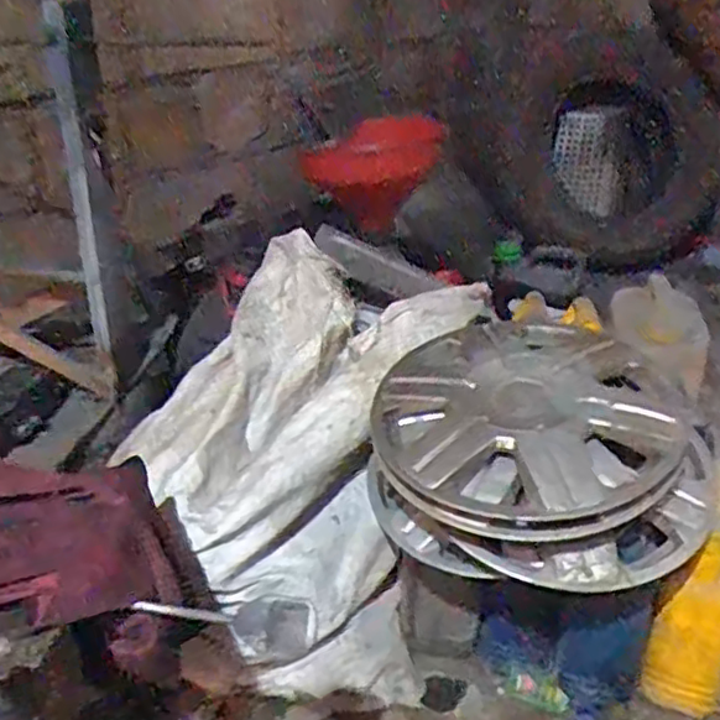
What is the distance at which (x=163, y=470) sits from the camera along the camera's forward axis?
0.886 m

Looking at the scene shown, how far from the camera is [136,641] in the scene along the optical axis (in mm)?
650

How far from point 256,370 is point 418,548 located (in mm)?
303

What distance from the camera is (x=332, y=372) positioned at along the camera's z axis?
3.329 ft

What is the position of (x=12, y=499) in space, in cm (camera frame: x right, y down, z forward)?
(-31.6, 12.7, 68.6)

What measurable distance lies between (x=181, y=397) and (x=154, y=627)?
0.363m

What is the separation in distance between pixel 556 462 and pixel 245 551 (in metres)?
0.363

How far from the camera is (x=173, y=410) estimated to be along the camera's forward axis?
0.948 meters

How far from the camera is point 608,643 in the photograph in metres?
0.964

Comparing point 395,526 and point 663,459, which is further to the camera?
point 395,526

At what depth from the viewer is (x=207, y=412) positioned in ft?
3.077

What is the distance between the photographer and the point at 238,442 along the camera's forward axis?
92.1cm

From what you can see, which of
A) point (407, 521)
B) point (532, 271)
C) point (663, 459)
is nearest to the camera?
point (663, 459)

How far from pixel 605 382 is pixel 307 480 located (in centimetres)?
36.0

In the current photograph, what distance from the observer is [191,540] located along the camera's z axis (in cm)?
83.6

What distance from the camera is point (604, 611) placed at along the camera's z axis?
3.191ft

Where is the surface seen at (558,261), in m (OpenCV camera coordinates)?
(0.395, -0.196, 1.499)

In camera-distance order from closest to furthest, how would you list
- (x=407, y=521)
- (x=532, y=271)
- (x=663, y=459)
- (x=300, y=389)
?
(x=663, y=459)
(x=407, y=521)
(x=300, y=389)
(x=532, y=271)

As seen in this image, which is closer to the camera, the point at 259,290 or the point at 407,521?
the point at 407,521

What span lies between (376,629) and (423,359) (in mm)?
360

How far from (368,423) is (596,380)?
0.885 ft

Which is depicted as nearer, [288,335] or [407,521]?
[407,521]

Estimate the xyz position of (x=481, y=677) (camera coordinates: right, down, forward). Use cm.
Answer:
(15.9, 41.4, 98.3)
